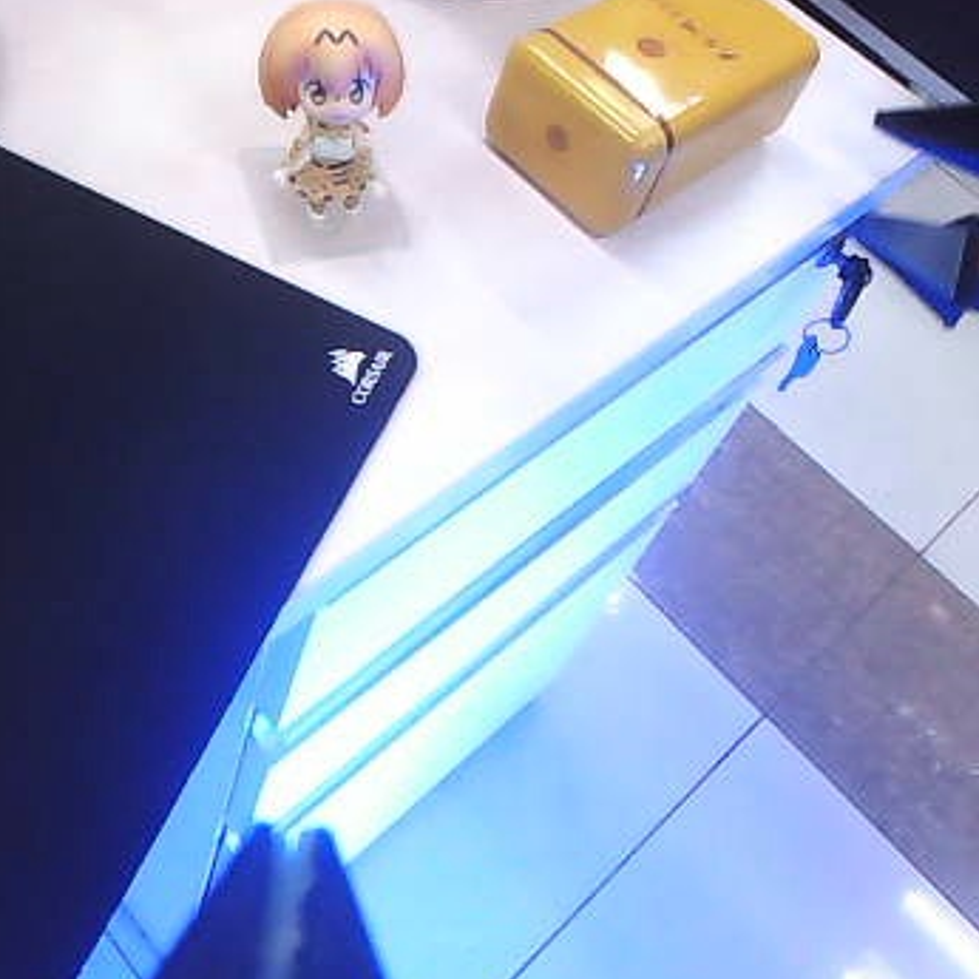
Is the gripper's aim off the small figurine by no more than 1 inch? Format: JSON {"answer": false}
